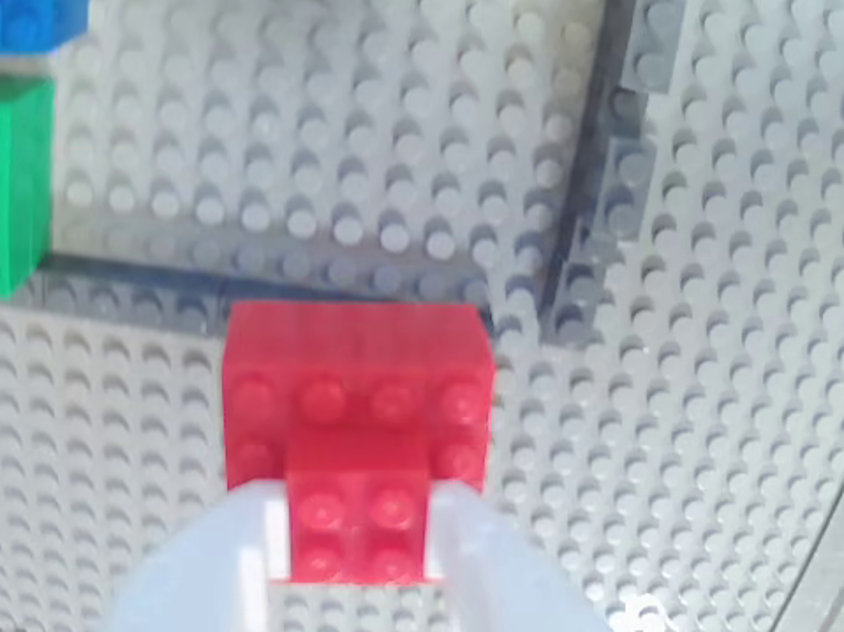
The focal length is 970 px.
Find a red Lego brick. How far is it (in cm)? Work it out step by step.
Pixel: (386, 377)
Edges: (227, 440), (487, 444)
Size in pixels = sqrt((487 - 227)**2 + (444 - 440)**2) = 260 px
True size ~ 3.3 cm
Distance = focal length * true size / size in pixels = 970 * 3.3 / 260 = 12.3 cm
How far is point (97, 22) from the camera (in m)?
0.153
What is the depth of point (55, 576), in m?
0.212
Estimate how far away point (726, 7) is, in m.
0.145
